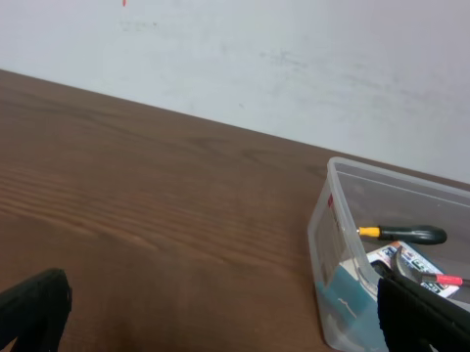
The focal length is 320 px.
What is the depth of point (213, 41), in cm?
53.9
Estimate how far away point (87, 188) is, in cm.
37.2
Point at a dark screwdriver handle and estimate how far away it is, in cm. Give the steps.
Location: (422, 234)
Edge pixels: (379, 234), (446, 234)
Apparent size = 446 − 379 = 67 px
Real size ≈ 7.9 cm
Depth = focal length × real size ÷ apparent size = 320 × 7.9 ÷ 67 = 37.7 cm
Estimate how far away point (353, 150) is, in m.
0.630
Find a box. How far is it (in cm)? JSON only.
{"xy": [372, 196], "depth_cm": 37.7}
